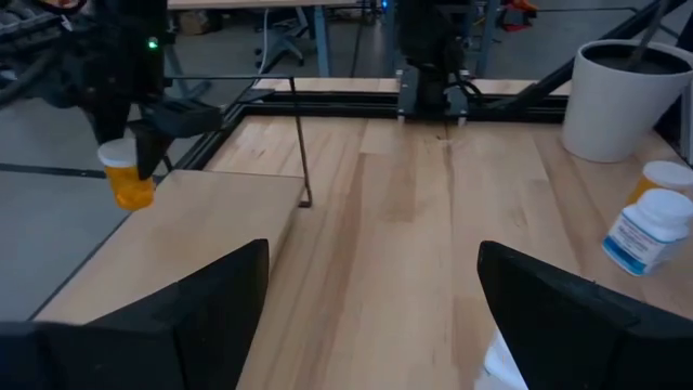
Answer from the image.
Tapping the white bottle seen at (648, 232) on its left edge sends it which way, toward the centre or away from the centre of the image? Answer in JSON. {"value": "away from the centre"}
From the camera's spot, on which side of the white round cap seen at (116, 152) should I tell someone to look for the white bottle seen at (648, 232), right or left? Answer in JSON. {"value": "right"}
